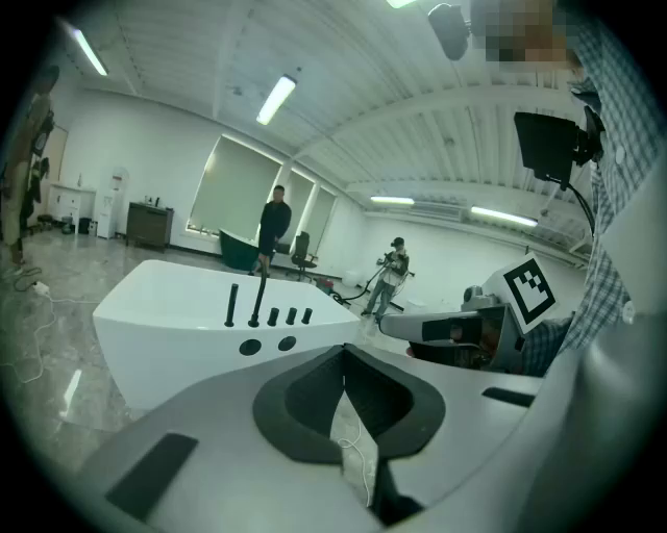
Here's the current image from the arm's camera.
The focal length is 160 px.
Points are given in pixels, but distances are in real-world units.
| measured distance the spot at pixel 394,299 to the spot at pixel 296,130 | 475.2 cm. |
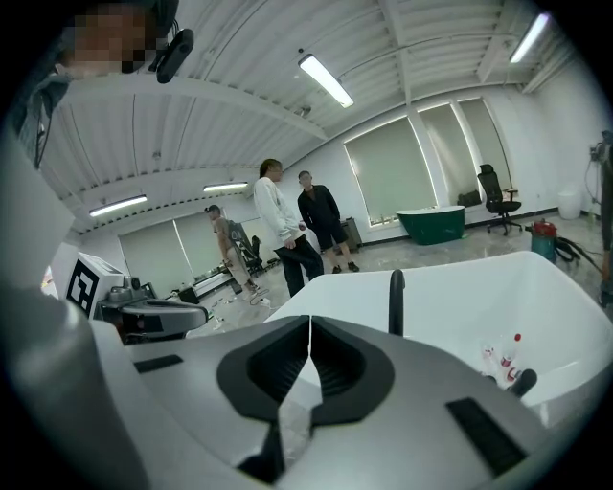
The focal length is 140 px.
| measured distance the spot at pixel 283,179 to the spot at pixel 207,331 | 422.0 cm. |
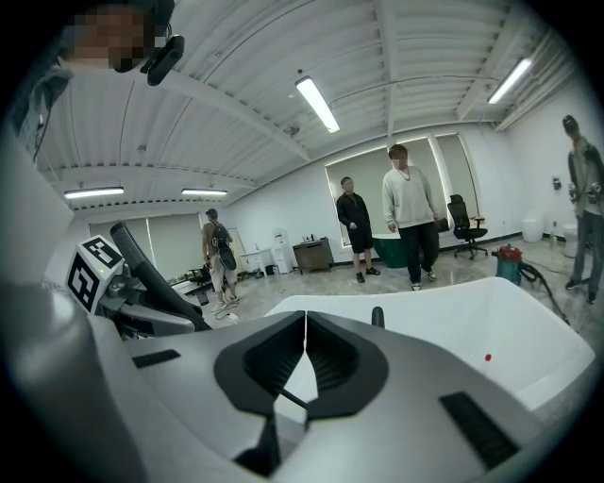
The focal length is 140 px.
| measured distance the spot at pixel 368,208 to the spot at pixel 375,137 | 164.5 cm. |
